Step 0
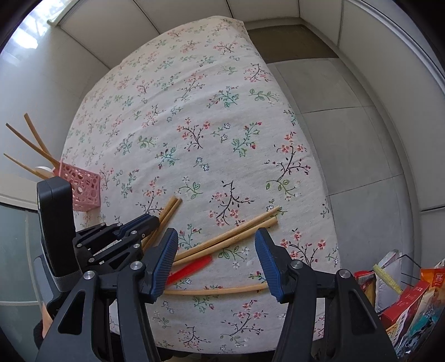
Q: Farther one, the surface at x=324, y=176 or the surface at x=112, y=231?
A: the surface at x=324, y=176
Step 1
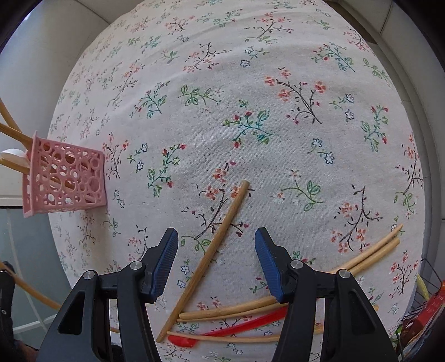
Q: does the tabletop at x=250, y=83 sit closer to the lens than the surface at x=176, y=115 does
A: yep
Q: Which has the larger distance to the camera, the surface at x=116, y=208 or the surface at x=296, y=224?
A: the surface at x=116, y=208
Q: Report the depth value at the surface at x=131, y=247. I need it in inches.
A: about 6.5 inches
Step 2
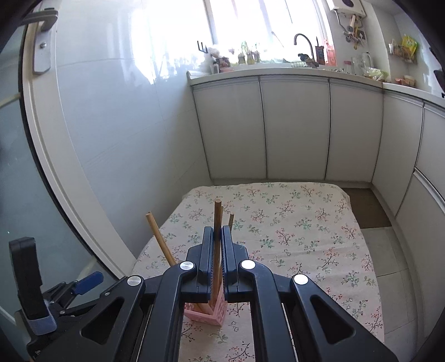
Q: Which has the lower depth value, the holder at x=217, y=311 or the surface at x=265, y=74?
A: the holder at x=217, y=311
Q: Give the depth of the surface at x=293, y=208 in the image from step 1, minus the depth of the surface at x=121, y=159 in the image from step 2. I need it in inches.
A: -15.0 inches
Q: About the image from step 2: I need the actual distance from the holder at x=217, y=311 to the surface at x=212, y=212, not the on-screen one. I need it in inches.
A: about 14.5 inches
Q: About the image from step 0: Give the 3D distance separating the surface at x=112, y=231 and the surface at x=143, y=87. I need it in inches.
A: about 12.6 inches
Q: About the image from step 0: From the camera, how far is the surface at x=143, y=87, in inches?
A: about 12.5 inches
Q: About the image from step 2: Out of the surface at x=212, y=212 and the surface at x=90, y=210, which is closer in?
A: the surface at x=90, y=210
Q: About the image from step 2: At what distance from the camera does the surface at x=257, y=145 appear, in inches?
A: about 39.5 inches
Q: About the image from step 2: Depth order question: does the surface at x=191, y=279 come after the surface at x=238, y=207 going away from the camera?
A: nope
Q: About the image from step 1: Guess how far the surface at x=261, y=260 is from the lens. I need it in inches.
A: about 4.0 inches
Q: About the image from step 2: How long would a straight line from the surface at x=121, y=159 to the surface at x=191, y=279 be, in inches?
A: about 21.5 inches
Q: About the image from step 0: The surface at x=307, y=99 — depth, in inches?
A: about 20.5 inches
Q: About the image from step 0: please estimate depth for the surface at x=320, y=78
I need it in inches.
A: about 20.2 inches
